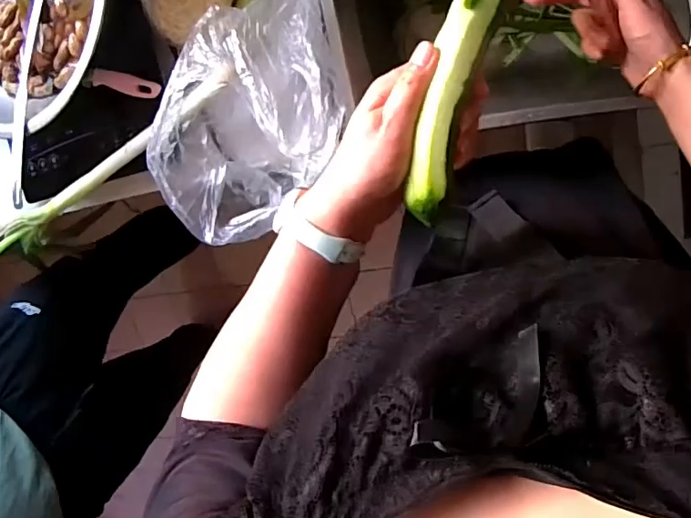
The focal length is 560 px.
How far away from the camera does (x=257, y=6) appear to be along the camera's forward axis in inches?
20.54

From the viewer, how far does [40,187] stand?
0.696 m

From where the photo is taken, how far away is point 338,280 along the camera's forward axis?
40.8cm

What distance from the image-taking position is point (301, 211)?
0.377 metres

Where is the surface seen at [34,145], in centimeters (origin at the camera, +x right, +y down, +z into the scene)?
(-43.4, -14.8, 67.4)

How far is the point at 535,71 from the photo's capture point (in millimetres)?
702

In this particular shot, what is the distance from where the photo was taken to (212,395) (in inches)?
15.78

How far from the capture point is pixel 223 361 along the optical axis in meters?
0.403

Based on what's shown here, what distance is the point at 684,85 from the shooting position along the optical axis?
0.343 metres

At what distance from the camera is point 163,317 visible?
121.4 centimetres
